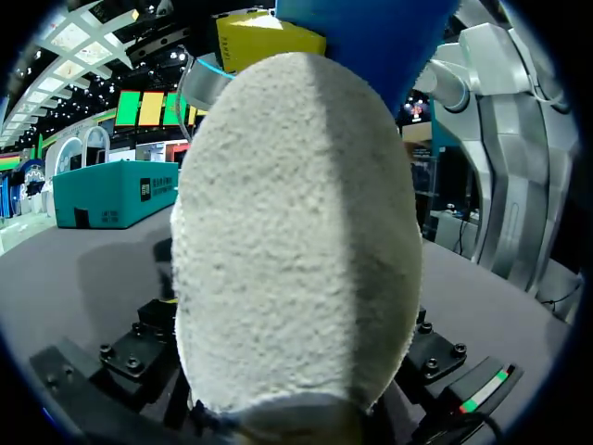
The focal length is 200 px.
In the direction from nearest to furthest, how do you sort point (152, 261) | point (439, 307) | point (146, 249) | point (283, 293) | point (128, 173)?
point (283, 293), point (439, 307), point (152, 261), point (146, 249), point (128, 173)

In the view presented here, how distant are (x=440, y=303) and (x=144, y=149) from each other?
20.000 ft

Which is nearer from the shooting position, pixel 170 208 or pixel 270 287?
pixel 270 287

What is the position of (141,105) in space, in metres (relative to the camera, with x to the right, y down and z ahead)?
(-4.148, -3.251, 3.529)

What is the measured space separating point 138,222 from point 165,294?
0.311 meters

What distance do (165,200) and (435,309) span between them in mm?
654

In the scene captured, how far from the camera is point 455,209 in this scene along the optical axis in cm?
95.5

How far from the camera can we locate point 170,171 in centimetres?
53.0

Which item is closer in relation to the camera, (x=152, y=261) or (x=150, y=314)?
(x=150, y=314)

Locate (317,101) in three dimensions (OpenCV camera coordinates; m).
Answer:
(0.007, -0.033, 0.047)

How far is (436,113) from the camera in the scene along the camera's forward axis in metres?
0.432

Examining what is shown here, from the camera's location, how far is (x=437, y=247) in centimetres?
30.2

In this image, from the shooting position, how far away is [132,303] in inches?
4.67

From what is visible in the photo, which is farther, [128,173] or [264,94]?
[128,173]

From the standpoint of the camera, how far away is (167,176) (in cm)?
51.2

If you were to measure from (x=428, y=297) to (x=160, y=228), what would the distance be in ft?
1.431

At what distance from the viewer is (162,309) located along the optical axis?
0.062 metres

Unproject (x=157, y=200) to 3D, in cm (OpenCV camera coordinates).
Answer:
(-36.7, -5.9, 45.0)

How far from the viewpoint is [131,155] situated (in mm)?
3897

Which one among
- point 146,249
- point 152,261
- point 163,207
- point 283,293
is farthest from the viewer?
point 163,207

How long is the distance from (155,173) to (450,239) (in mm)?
1359

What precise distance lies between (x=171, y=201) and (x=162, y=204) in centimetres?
7.7

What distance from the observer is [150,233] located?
11.60 inches
